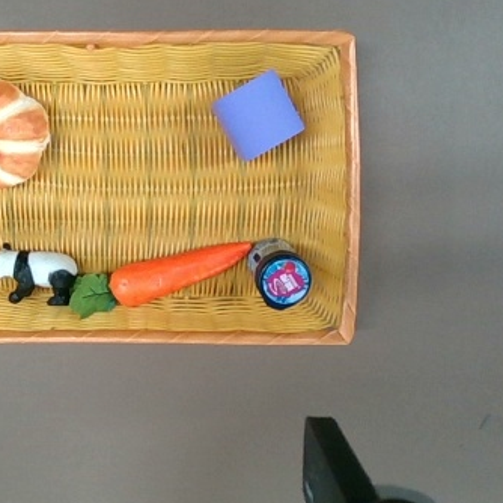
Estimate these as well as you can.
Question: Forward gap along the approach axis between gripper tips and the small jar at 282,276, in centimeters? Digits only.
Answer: 34.3

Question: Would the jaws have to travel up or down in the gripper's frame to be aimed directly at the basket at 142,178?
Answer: up

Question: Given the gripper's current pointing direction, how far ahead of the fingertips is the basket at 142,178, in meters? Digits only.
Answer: 0.427

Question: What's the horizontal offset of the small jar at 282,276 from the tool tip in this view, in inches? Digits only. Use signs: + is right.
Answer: 4.3

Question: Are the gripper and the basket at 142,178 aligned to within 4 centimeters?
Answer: no

